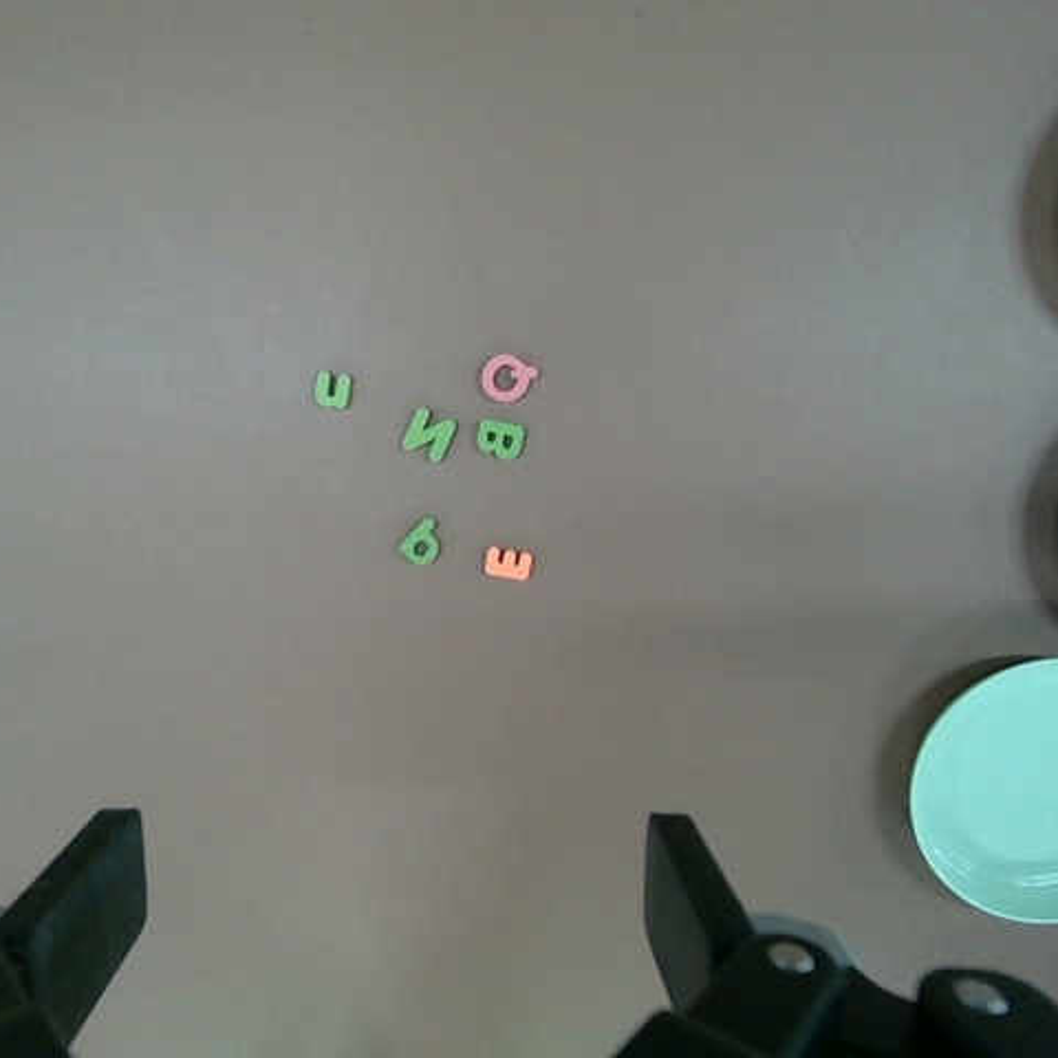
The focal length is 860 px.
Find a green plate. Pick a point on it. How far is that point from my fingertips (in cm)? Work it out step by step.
Where the fingertips would meet: pixel (394, 861), depth: about 16.4 cm
Green plate: pixel (1030, 770), depth: about 62.1 cm
Forward = object depth - fingertip depth = 62.1 - 16.4 = 45.7 cm
Right of the fingertips: about 43.8 cm
Down from the fingertips: about 10.8 cm
Distance = sqrt(forward^2 + right^2 + down^2) = sqrt(45.7^2 + 43.8^2 + 10.8^2) = 64.2 cm
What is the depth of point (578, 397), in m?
0.605
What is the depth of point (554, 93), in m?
0.577
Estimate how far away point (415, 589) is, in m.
0.631
